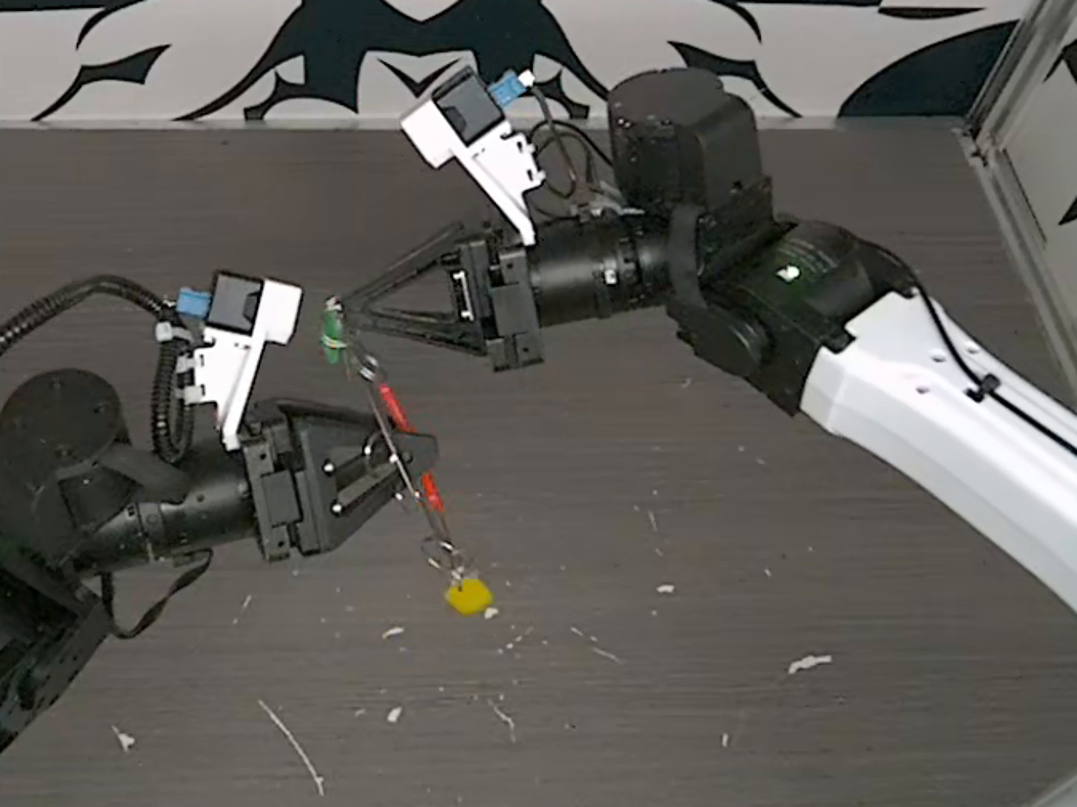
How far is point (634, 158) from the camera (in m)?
0.589
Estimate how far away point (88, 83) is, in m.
1.239
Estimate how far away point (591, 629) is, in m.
0.903
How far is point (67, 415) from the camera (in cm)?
55.9
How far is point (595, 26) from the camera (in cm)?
118.0
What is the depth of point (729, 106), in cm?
55.9
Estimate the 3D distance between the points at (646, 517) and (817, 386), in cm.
44.1
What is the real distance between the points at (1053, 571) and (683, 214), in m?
0.212
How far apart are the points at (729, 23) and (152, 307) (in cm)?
76.5
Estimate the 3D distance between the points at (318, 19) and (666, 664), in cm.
66.0
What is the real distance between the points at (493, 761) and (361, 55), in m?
0.677
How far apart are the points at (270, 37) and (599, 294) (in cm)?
66.1
